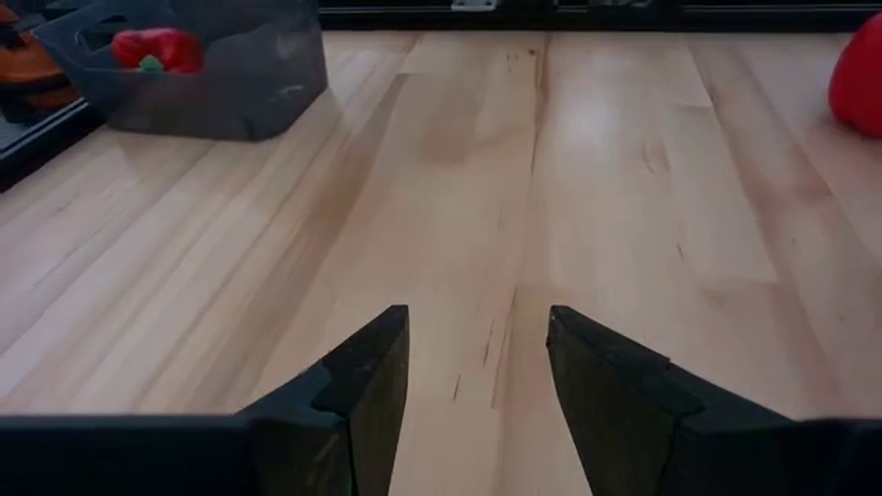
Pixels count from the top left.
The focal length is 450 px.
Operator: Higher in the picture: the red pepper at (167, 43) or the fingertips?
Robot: The red pepper at (167, 43).
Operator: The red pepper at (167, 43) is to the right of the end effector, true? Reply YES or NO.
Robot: NO.
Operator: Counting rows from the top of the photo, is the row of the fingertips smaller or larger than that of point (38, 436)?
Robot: Smaller.
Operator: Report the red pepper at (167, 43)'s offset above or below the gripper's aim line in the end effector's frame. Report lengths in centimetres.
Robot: Up: 9.3 centimetres.
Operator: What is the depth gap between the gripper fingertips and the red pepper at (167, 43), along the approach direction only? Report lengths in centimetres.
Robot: 30.1 centimetres.
